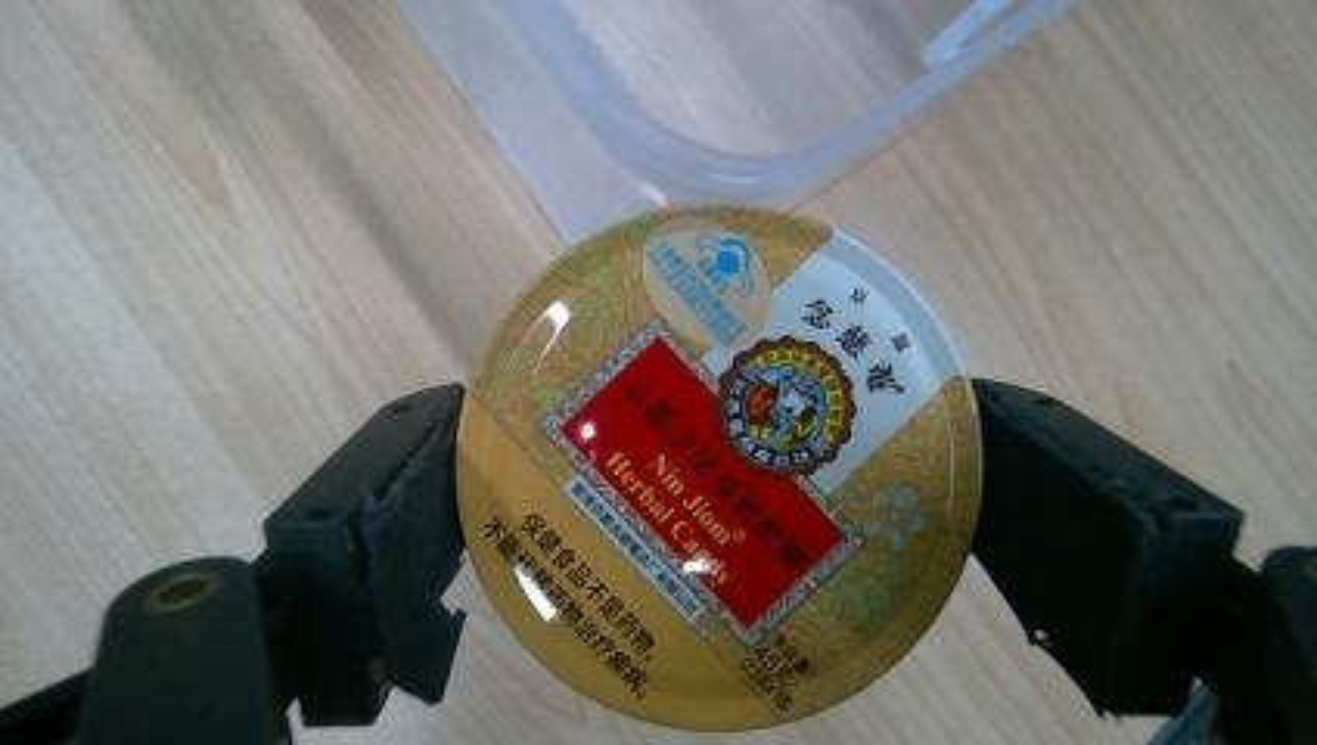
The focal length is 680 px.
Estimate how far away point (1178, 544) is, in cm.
6.2
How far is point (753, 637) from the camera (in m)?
0.082
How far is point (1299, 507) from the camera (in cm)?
27.6
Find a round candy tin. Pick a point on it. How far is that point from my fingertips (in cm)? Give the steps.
Where the fingertips would meet: at (710, 412), depth: about 11.2 cm
Round candy tin: at (719, 436), depth: about 8.2 cm
Ahead = object depth - fingertip depth = 8.2 - 11.2 = -3.0 cm
Right of the fingertips: about -0.1 cm
Down from the fingertips: about 0.1 cm
Total distance = sqrt(ahead^2 + right^2 + down^2) = sqrt((-3.0)^2 + (-0.1)^2 + 0.1^2) = 3.0 cm
